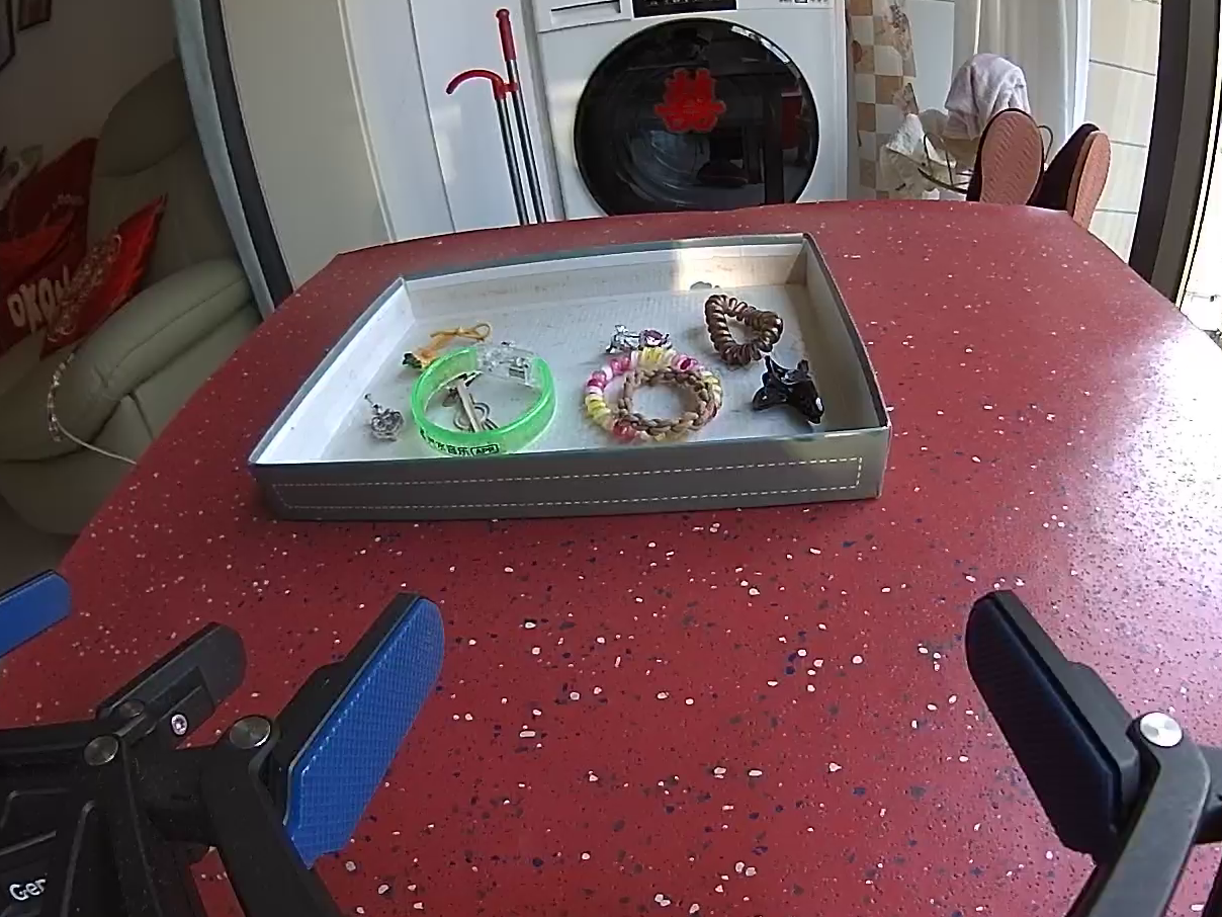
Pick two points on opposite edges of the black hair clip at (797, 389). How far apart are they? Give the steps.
Actual span ≈ 2.9 cm
Edge pixels: (761, 380), (820, 395)
Span in the image = √((820 − 761)² + (395 − 380)²) = 61 px
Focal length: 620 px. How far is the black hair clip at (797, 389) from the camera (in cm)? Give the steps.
Distance from the camera = focal length × actual span / span in the image = 620 × 2.9 / 61 = 29.5 cm
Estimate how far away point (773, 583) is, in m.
0.217
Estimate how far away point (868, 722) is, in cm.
17.0
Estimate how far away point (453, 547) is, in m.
0.241
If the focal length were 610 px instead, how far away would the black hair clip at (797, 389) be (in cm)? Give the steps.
Distance from the camera = focal length × actual span / span in the image = 610 × 2.9 / 61 = 29.0 cm
